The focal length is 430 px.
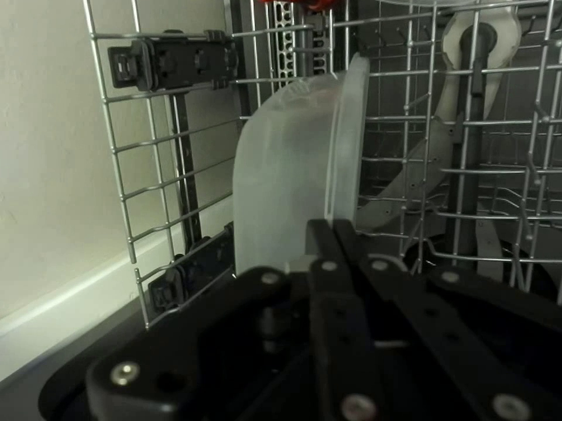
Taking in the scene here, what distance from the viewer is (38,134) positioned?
39.1 centimetres

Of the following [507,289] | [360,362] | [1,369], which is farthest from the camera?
[1,369]

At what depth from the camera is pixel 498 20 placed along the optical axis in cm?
34.9

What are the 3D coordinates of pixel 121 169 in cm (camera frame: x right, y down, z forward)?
(-18.1, -4.6, 47.8)

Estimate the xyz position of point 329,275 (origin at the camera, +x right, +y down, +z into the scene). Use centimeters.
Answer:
(1.4, 1.9, 12.4)

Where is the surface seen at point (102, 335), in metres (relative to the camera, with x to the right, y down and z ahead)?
(-0.173, 0.122, 0.407)

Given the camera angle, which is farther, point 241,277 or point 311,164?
point 311,164

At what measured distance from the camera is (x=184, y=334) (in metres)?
0.095

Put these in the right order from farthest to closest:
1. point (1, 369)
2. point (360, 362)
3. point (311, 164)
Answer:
1. point (1, 369)
2. point (311, 164)
3. point (360, 362)

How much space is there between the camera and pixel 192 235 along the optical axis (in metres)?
0.450

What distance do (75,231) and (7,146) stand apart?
0.109 meters

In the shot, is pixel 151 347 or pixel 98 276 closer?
pixel 151 347

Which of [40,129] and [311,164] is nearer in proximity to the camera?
[311,164]

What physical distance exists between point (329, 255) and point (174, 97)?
0.303m

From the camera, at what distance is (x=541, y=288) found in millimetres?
415

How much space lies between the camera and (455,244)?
1.349 ft

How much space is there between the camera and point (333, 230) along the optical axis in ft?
0.521

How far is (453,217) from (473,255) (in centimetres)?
4.6

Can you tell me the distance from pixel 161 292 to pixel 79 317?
0.095m

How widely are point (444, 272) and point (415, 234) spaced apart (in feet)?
1.154

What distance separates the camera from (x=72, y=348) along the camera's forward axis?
1.278 ft

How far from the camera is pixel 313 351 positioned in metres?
0.088

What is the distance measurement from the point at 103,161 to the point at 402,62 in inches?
13.08
